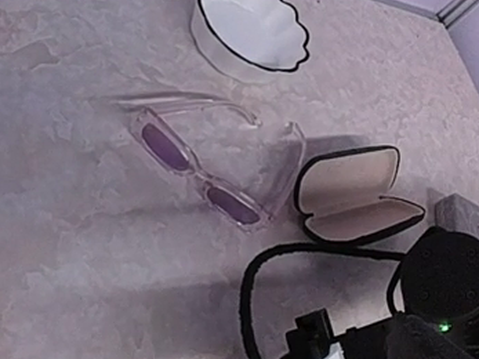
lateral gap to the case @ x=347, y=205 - Right 18.2 centimeters
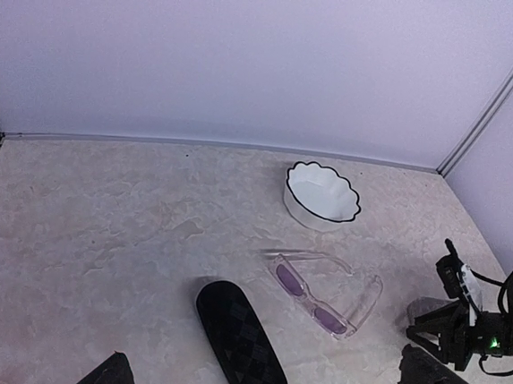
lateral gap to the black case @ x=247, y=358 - Left 1.7 centimeters
